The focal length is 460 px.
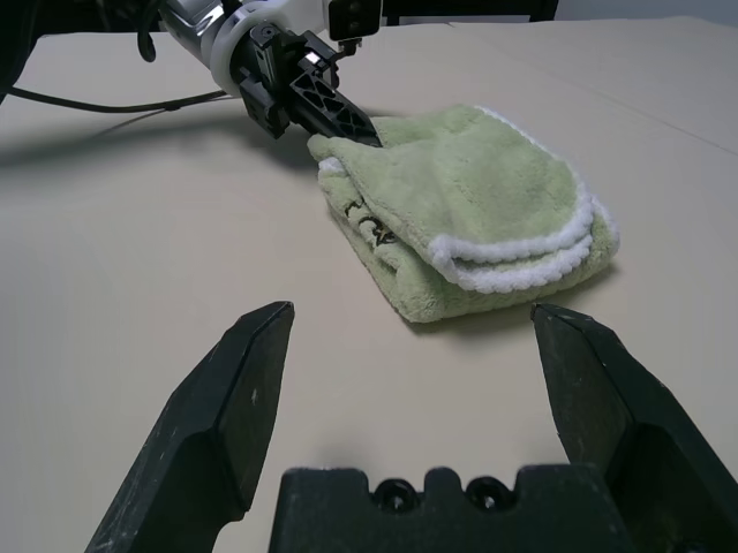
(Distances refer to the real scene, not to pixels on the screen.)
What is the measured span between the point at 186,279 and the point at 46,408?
0.256ft

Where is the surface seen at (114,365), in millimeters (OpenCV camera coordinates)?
(-98, 32, 177)

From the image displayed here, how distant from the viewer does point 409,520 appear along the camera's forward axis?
0.197 feet

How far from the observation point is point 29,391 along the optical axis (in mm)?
166

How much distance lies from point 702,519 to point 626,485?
0.053 feet

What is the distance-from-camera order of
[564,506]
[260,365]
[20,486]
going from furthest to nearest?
[20,486] → [260,365] → [564,506]

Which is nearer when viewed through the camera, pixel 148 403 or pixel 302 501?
pixel 302 501

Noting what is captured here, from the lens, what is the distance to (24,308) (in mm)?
195

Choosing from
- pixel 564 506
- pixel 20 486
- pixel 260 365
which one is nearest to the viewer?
pixel 564 506

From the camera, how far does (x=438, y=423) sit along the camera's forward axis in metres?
0.169

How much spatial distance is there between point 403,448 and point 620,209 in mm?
237

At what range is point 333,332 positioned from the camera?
0.651ft

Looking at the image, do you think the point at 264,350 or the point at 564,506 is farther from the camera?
the point at 264,350

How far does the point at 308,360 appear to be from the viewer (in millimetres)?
186

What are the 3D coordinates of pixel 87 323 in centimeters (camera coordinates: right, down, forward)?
(-11.8, 1.7, 19.1)

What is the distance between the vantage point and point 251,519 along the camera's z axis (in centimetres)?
14.1

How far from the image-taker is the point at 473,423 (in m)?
0.170

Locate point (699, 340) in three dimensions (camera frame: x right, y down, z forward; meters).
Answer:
(0.158, 0.026, 0.212)

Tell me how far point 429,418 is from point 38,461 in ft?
0.437

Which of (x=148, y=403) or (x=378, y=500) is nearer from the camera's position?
(x=378, y=500)

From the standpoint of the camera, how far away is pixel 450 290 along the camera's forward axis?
0.203m

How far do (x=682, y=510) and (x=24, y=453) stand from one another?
18.1 centimetres

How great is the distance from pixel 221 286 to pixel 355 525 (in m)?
0.172
